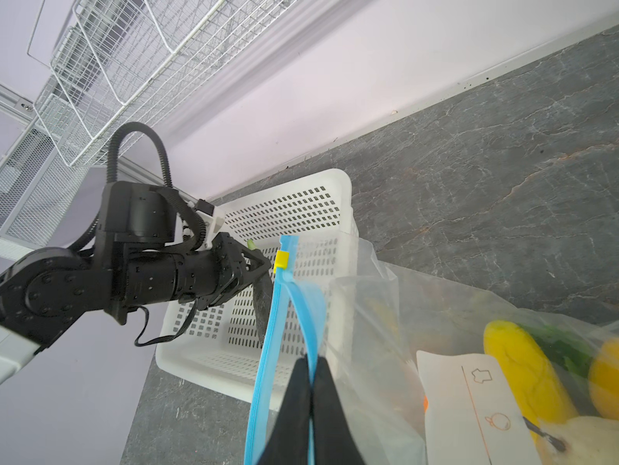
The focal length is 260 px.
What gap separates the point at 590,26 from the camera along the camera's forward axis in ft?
1.07

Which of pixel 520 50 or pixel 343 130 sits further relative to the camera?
pixel 343 130

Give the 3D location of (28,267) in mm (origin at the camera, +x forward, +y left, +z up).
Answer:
(213, 228, -27)

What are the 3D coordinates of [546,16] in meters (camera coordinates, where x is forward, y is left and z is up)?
(0.337, -0.314, 0.268)

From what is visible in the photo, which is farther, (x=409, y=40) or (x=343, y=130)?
(x=343, y=130)

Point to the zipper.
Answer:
(275, 322)

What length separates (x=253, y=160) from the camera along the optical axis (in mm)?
642

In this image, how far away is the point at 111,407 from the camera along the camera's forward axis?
0.60 meters

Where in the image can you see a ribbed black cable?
(137, 126)

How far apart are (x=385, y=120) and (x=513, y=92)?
0.611 feet

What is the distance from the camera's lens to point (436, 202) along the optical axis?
0.35m

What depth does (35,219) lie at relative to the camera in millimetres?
437

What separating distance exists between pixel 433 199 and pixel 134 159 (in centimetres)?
74.2

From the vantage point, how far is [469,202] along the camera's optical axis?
1.079 ft

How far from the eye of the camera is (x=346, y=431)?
0.06 m

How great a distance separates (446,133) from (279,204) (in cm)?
27.3

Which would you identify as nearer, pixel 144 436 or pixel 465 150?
pixel 465 150

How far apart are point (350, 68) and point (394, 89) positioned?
0.09 metres

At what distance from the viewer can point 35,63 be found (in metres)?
0.47
